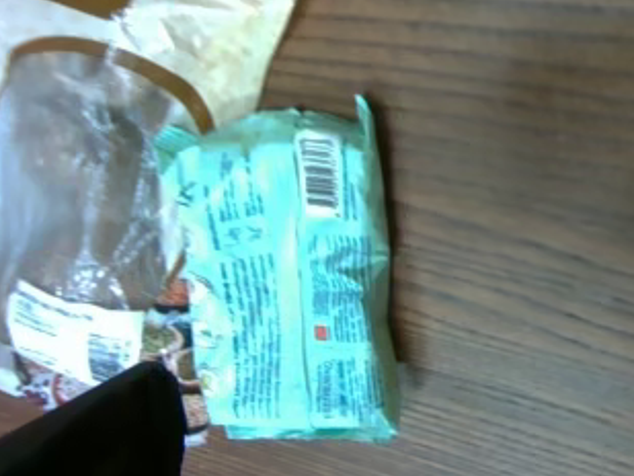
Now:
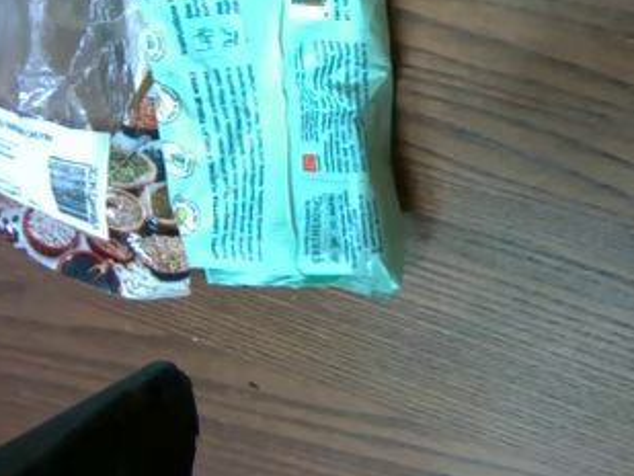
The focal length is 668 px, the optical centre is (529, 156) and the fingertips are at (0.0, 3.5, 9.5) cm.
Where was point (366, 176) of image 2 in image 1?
[370, 345]
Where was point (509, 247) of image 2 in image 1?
[491, 391]
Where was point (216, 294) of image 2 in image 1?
[225, 439]
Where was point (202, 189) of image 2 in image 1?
[225, 358]
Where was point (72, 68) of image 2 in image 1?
[115, 259]
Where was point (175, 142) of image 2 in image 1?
[205, 320]
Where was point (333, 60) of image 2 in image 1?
[342, 250]
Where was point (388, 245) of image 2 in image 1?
[389, 398]
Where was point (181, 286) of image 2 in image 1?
[198, 437]
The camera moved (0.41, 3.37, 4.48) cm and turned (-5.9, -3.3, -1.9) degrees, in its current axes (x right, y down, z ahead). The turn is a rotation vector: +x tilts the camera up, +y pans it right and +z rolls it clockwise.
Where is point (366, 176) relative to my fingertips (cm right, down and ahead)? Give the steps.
Same point in image 1: (370, 345)
Lens distortion: small
Without the rotation = (370, 345) rotated by (5.9, 3.3, 1.9) degrees = (408, 266)
Disparity in y = 266 - 176 = 90 px
Pixels from centre = 266 - 156 = 110 px
Depth = (focal length * move down - pixels from centre * move ahead) / disparity = (668 * 3.37 - 110 * 4.48) / 90 = (2251.16 - 492.8) / 90 = 1758.36 / 90 = 19.5 cm
Right of the camera = (x - centre x) * depth / focal length = (366 - 529) * 19.5 / 668 = -4.8 cm
Down from the camera = (y - centre y) * depth / focal length = (176 - 156) * 19.5 / 668 = 0.6 cm
Offset = (right, down, depth) - fingertips = (-4.8, 0.6, 19.5) - (0.0, 3.5, 9.5) = (-4.8, -2.9, 10.0) cm
Between the fingers? no
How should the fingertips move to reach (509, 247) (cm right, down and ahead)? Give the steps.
Same point in image 1: (491, 391)
Lens distortion: small
Without the rotation = (491, 391) rotated by (5.9, 3.3, 1.9) degrees = (524, 315)
Disparity in y = 315 - 247 = 68 px
Pixels from centre = 315 - 156 = 159 px
Depth = (focal length * move down - pixels from centre * move ahead) / disparity = (668 * 3.37 - 159 * 4.48) / 68 = (2251.16 - 712.32) / 68 = 1538.84 / 68 = 22.6 cm
Right of the camera = (x - centre x) * depth / focal length = (509 - 529) * 22.6 / 668 = -0.7 cm
Down from the camera = (y - centre y) * depth / focal length = (247 - 156) * 22.6 / 668 = 3.1 cm
Offset = (right, down, depth) - fingertips = (-0.7, 3.1, 22.6) - (0.0, 3.5, 9.5) = (-0.7, -0.4, 13.1) cm
Between the fingers? no
